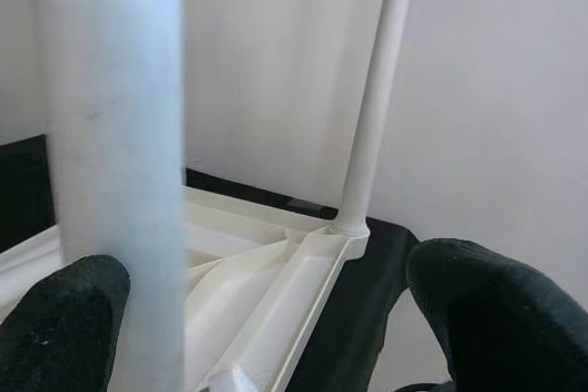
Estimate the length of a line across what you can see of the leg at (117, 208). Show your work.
Physical span ≈ 2.9 cm
Endpoints: (57, 210), (184, 207)
Span in pixels = √((184 − 57)² + (210 − 207)²) = 127 px
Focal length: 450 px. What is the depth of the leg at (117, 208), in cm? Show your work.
Distance = focal length × physical span ÷ span in pixels = 450 × 2.9 ÷ 127 = 10.3 cm
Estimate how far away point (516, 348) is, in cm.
6.8
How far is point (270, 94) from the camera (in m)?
0.785
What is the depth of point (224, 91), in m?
0.816
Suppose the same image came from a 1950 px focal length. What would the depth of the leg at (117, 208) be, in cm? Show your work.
Distance = focal length × physical span ÷ span in pixels = 1950 × 2.9 ÷ 127 = 44.5 cm
